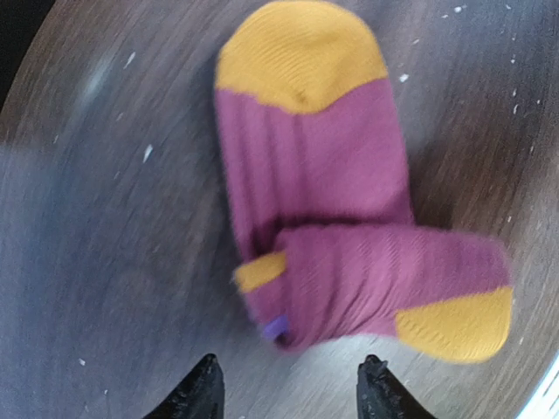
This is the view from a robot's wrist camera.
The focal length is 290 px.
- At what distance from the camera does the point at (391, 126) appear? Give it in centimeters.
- 10.7 cm
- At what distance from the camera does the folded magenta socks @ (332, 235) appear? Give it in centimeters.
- 9.2 cm
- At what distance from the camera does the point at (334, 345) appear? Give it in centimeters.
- 12.5 cm
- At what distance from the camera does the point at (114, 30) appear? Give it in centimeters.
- 10.7 cm
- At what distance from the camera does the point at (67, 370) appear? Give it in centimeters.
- 12.4 cm
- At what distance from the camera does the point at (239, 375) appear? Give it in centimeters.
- 12.6 cm
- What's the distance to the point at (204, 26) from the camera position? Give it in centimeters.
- 10.9 cm
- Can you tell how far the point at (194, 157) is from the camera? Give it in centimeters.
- 11.5 cm
